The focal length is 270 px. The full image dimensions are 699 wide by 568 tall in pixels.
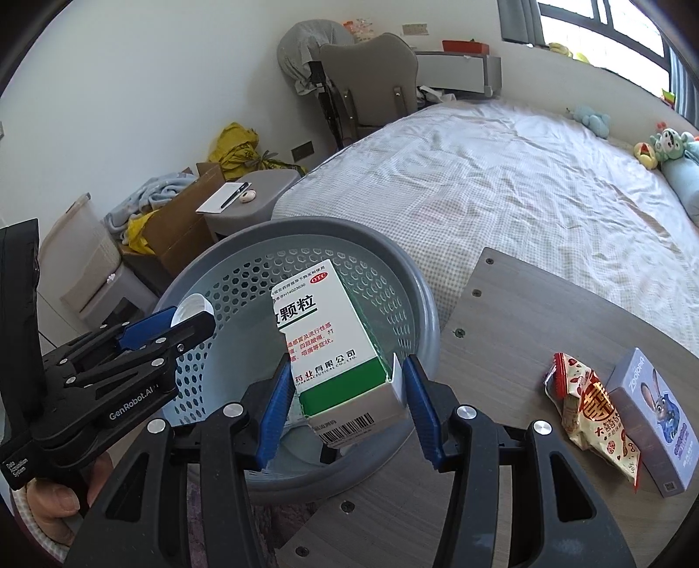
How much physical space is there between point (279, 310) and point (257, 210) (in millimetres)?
632

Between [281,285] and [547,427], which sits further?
[281,285]

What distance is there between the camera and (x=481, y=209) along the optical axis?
42.1 cm

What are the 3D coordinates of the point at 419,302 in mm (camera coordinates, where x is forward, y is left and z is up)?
(185, -49, -7)

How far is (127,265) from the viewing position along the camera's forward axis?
724 millimetres

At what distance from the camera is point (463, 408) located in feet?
0.244

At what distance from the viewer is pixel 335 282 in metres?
0.131

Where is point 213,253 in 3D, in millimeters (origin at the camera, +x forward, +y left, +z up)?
(264, 149, 42)

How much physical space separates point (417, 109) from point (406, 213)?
38.27 inches

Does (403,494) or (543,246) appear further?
(543,246)

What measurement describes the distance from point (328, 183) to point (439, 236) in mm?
293

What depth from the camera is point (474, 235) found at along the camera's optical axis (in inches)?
15.09

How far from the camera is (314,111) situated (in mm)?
1370

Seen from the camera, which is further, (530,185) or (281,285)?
(530,185)

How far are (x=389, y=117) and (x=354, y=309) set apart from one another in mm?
1271

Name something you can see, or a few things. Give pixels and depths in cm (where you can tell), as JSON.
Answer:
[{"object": "table", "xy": [524, 332], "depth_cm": 17.5}, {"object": "medicine box", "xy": [334, 339], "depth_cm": 10.9}, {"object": "snack packet", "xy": [590, 415]}]

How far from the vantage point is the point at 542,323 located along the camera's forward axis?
17.5cm

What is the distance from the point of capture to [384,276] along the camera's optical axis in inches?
9.69
